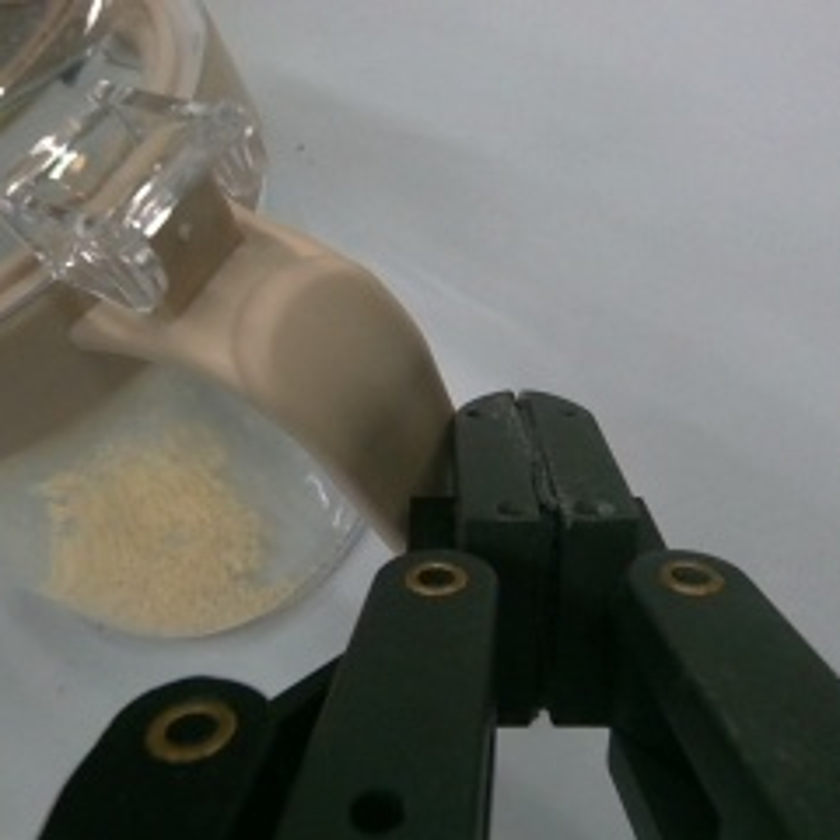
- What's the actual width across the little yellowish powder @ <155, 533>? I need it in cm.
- 4.6 cm
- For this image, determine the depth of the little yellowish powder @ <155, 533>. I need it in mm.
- 164 mm
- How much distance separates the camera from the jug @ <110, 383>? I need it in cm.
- 8.4 cm
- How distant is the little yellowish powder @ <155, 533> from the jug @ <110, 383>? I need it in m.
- 0.088 m
